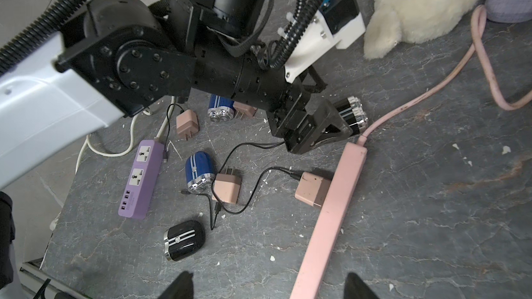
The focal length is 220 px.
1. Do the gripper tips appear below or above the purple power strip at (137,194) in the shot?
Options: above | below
below
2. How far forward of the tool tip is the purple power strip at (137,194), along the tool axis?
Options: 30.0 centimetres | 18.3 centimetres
30.0 centimetres
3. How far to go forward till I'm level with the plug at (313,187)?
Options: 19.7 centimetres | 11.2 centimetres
19.7 centimetres
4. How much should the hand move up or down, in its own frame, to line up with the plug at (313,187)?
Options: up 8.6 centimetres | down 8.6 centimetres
down 8.6 centimetres
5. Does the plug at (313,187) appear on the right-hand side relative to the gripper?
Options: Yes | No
Yes
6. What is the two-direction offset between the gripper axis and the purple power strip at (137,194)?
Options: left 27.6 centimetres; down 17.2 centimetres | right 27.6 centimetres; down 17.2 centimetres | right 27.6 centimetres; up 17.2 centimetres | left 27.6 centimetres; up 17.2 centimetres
left 27.6 centimetres; down 17.2 centimetres
